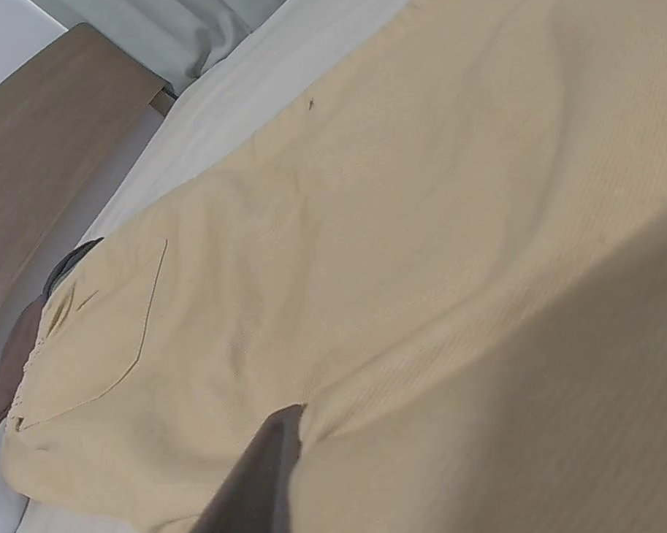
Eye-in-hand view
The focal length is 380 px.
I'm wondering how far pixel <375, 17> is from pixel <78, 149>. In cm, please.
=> Looks like 101.9 centimetres.
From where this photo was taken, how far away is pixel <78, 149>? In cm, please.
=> Somewhere near 91.9 centimetres.
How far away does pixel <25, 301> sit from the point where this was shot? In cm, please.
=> It's 74.6 centimetres away.
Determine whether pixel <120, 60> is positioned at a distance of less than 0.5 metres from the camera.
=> no
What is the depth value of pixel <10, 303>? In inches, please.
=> Pixel <10, 303> sits about 28.2 inches away.
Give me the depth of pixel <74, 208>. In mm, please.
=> About 886 millimetres.
